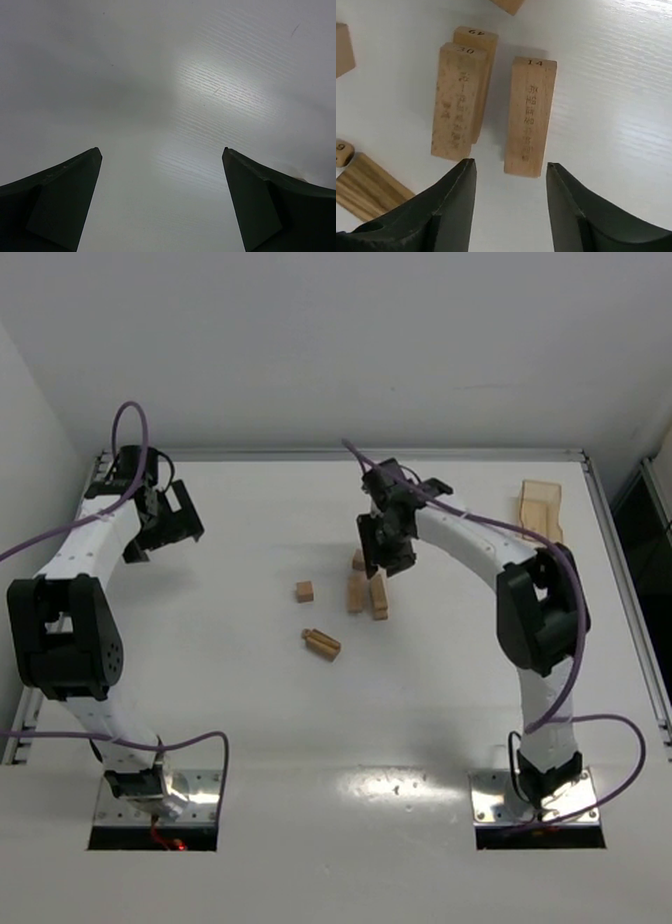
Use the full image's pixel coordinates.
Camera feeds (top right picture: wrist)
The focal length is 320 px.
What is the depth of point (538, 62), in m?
0.181
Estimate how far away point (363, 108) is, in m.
0.236
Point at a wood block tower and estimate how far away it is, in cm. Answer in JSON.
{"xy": [461, 96], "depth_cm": 18.9}
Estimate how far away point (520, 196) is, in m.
0.256
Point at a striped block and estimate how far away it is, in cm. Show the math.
Position in the image: (368, 186)
Opposite edges: (352, 214), (386, 172)
Size in the image = √((386 − 352)² + (214 − 172)²) = 54 px
True size ≈ 4.1 cm
Distance from the camera = focal length × true size ÷ size in the image = 320 × 4.1 ÷ 54 = 24.3 cm
